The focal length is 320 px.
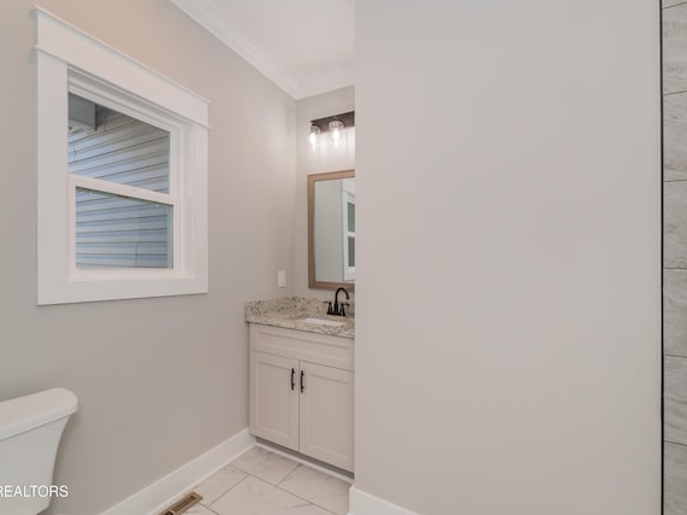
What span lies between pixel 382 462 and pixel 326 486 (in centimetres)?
52

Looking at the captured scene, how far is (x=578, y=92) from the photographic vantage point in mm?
1144

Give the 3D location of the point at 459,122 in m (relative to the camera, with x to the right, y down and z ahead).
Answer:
(0.49, -0.58, 1.35)

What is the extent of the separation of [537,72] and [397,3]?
737 mm

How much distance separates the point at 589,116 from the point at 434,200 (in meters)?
0.61

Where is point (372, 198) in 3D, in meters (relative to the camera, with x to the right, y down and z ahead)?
(0.14, -0.29, 1.55)

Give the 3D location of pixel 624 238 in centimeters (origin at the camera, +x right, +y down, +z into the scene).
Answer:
(96, -7, 108)

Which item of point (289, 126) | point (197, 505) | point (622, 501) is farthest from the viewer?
point (289, 126)

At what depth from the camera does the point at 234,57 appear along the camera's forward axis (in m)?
2.10

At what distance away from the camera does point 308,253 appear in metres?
2.59

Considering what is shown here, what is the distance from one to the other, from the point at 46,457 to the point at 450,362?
1530 mm

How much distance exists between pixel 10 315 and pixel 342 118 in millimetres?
2151

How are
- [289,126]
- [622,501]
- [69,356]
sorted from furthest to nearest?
[289,126]
[69,356]
[622,501]

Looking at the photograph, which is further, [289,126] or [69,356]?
[289,126]

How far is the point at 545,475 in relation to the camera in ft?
3.94

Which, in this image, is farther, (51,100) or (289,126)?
(289,126)

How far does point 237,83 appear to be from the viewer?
2.12 m

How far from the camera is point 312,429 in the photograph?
1925mm

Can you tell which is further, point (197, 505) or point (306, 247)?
point (306, 247)

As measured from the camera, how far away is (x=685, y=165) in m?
1.01

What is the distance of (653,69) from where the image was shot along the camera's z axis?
1.04 m

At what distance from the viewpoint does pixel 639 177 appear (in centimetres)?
106

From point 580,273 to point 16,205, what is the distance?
2.09 metres
